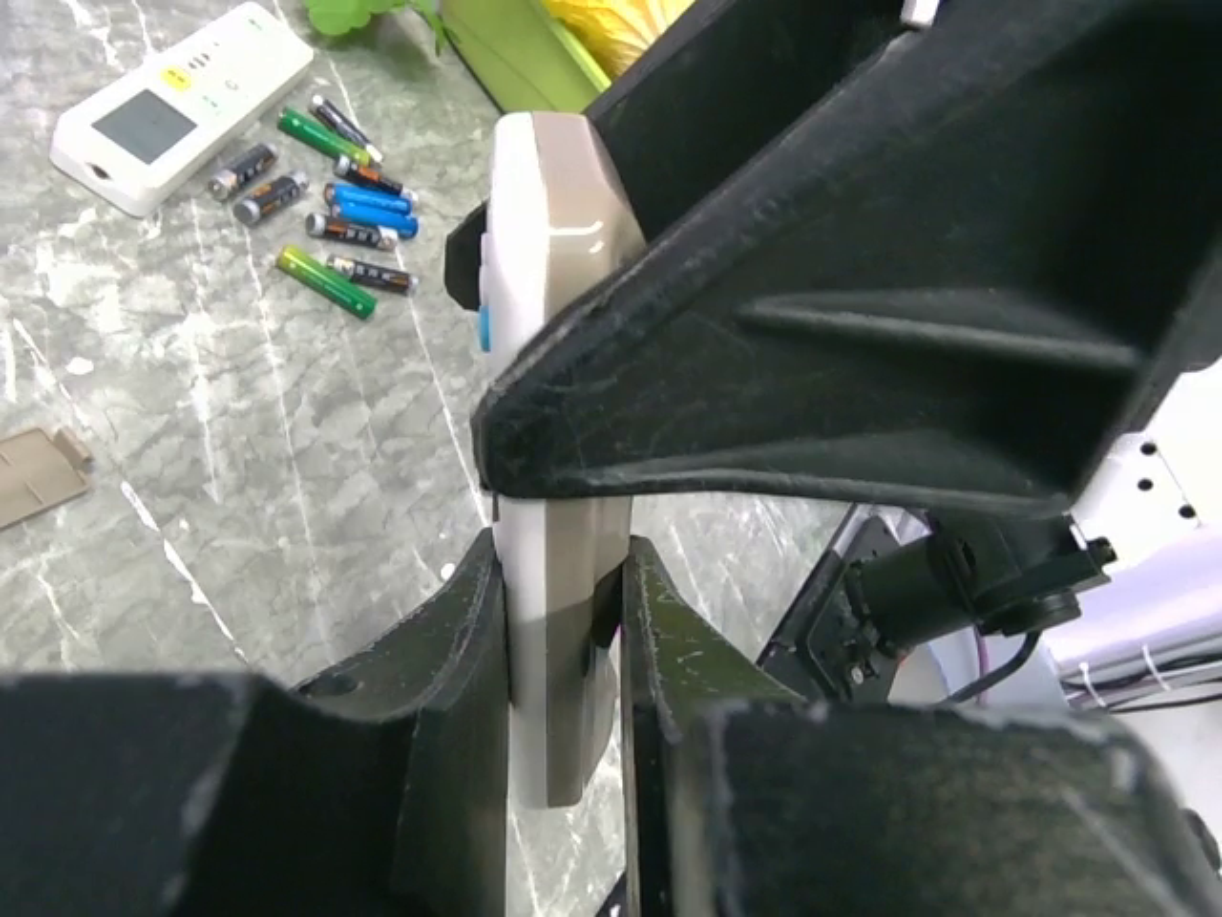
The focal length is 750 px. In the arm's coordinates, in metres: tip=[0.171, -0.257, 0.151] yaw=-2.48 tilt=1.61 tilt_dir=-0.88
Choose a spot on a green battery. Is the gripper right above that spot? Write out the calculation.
Green battery: pixel (294, 262)
Going straight down, the gripper lands at: (292, 747)
Gap right in the picture ≈ -0.063 m
Gap up in the picture ≈ 0.182 m
Picture right, in the arm's axes = (cos(yaw), sin(yaw)) = (cos(-2.48), sin(-2.48)) = (-0.789, -0.614)
Picture up, in the arm's axes = (-sin(yaw), cos(yaw)) = (0.614, -0.789)
Move = gap right × picture right + gap up × picture up = -0.063 × (-0.789, -0.614) + 0.182 × (0.614, -0.789) = (0.161, -0.105) m
Goal = tip + move = (0.171, -0.257) + (0.161, -0.105) = (0.332, -0.362) m
Length of the move = √(0.161² + (-0.105)²) = 0.192 m
Lined up (within 0.02 m)? 0.192 ≥ 0.02, so no
